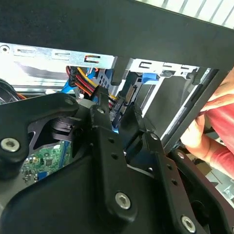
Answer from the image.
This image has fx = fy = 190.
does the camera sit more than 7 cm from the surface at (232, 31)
Yes.
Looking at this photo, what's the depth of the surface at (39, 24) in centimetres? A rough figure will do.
10
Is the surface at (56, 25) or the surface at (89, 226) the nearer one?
surface at (89, 226)
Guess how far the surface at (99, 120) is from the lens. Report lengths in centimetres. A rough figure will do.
11
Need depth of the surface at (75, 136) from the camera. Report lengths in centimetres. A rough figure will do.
11
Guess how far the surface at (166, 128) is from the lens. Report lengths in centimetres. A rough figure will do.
25
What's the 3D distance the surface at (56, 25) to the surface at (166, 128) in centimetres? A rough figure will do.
18
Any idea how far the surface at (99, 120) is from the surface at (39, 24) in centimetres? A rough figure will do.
6
